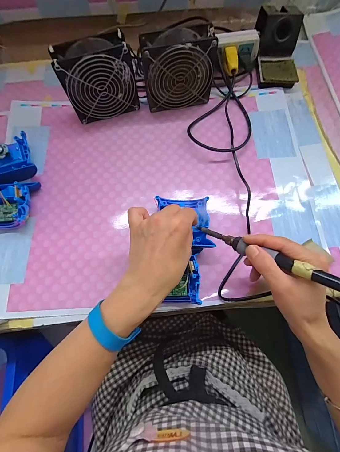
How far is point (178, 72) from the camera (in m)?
0.37
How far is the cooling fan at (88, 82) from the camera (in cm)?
39.3
